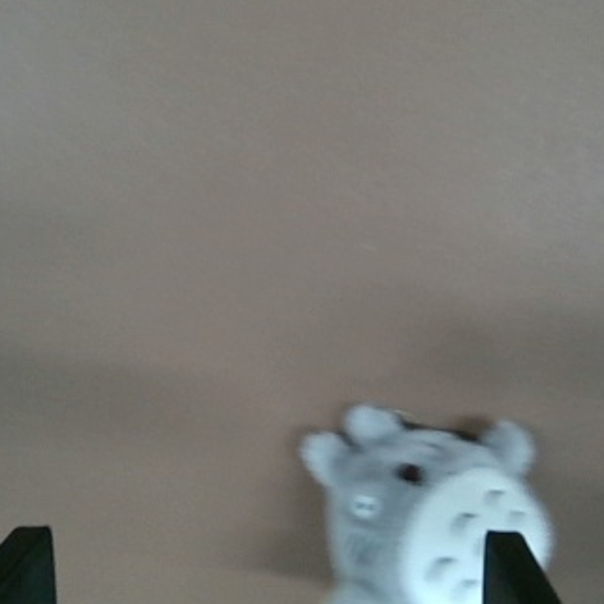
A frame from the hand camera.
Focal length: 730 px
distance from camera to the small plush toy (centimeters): 28.9
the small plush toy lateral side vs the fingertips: right
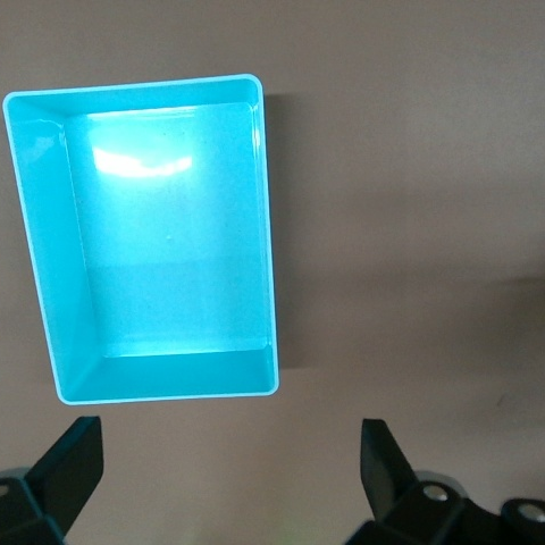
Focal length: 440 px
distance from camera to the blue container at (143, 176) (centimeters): 51.5
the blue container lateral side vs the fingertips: left
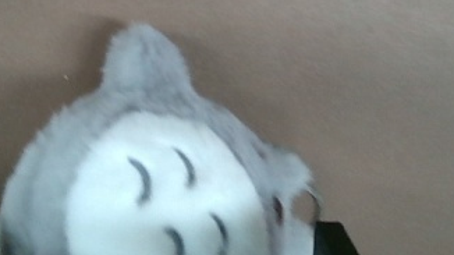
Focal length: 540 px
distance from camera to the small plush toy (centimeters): 13.5
